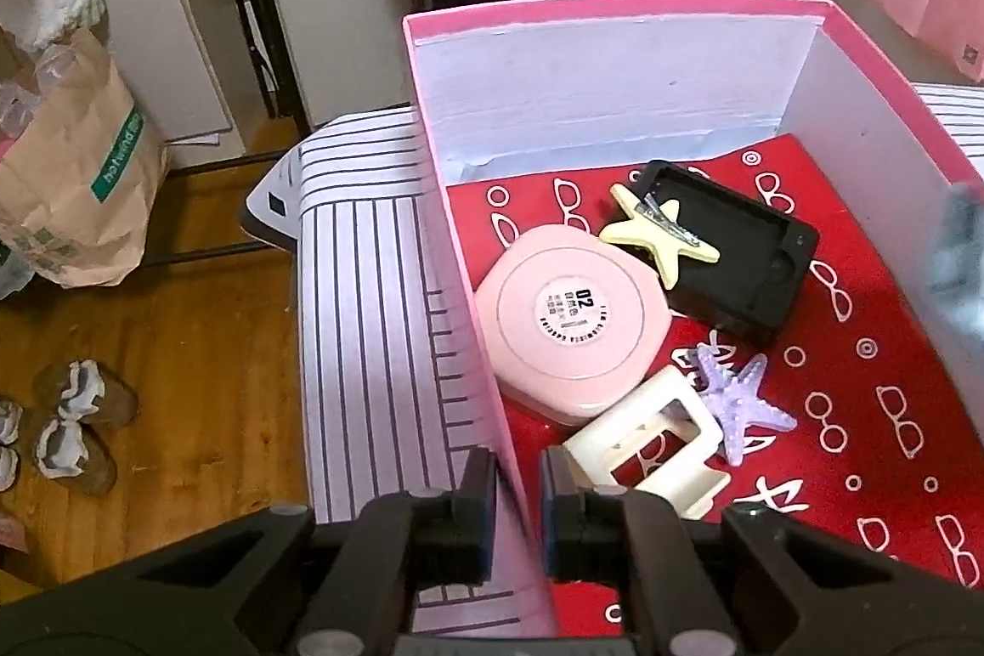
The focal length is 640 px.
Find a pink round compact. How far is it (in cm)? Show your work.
Location: (572, 310)
Endpoints: (484, 279), (648, 368)
Size in the image = √((648 - 484)² + (368 - 279)²) = 187 px
True size ≈ 7.2 cm
Depth = focal length × true size / size in the image = 640 × 7.2 / 187 = 24.6 cm
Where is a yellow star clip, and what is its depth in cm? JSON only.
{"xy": [653, 229], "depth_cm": 26.3}
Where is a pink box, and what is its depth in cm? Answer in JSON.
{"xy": [600, 80], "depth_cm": 27.5}
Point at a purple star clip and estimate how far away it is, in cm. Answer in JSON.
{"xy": [732, 398], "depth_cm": 24.0}
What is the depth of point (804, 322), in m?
0.26
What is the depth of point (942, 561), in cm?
20.3
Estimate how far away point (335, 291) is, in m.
0.29
